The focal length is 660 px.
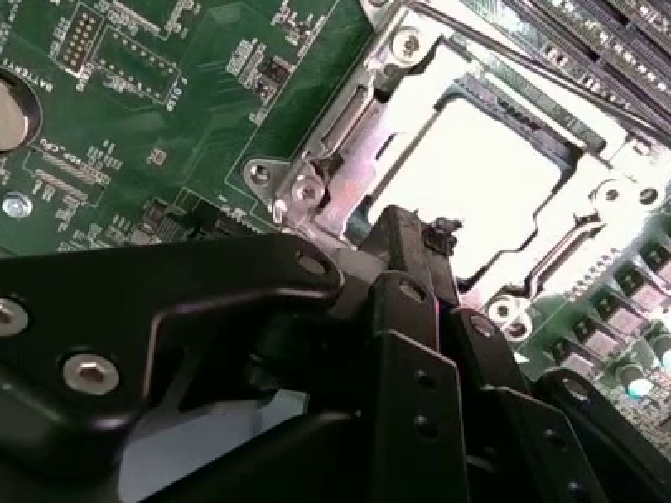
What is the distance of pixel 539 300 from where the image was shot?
20.2 cm

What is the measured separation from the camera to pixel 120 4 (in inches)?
6.39

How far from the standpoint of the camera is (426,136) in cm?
16.9

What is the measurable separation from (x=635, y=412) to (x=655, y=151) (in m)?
0.098

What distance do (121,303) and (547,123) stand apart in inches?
4.84

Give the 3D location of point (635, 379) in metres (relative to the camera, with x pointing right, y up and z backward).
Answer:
(0.098, -0.042, -0.207)

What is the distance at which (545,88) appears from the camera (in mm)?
169

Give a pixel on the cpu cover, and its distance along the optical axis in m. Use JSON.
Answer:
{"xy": [347, 139], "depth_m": 0.171}

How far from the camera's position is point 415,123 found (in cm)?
16.7

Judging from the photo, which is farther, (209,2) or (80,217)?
(80,217)

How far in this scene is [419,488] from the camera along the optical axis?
0.233 ft

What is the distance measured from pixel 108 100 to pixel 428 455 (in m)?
0.135

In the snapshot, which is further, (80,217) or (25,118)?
(80,217)

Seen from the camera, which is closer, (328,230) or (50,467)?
(50,467)

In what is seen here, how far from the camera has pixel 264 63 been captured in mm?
168

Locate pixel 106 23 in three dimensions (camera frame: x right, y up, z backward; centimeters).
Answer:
(-5.6, 5.6, -16.5)

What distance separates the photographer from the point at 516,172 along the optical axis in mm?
173

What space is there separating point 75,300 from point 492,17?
0.124 m
